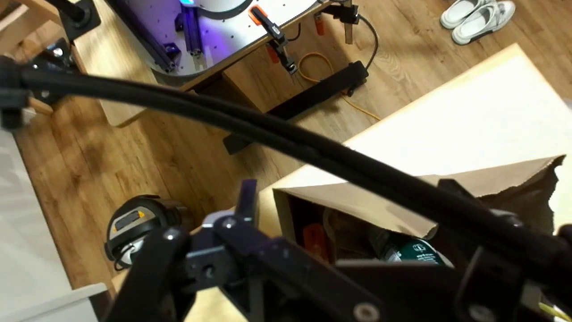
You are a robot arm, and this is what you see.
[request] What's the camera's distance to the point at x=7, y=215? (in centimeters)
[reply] Somewhere near 140.1 centimeters.
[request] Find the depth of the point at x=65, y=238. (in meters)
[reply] Around 1.547 meters.
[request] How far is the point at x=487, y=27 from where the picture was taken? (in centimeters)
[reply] Roughly 131.8 centimeters from the viewpoint.
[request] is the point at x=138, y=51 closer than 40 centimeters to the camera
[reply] nope
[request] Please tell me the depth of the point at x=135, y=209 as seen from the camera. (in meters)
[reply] Roughly 1.229 meters.
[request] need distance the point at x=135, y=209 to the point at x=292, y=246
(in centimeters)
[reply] The distance is about 127.9 centimeters.
